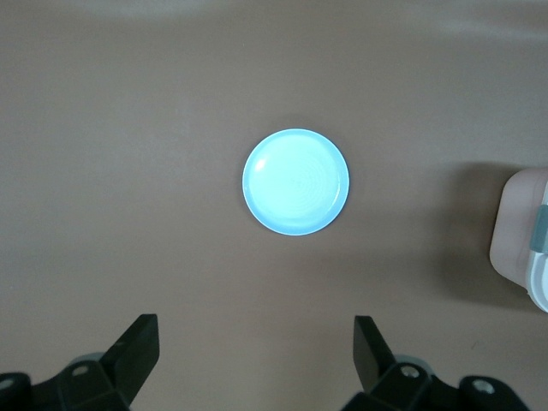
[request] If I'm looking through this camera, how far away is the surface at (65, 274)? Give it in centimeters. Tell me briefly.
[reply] I'd estimate 62.3 centimeters.
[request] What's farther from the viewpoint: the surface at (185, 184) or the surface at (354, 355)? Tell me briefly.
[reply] It would be the surface at (185, 184).
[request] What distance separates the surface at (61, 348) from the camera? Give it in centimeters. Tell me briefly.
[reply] About 63.6 centimeters.
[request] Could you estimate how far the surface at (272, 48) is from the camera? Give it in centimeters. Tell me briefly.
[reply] It's about 57.9 centimeters away.
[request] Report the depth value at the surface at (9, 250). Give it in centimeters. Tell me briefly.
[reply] It's 62.1 centimeters away.
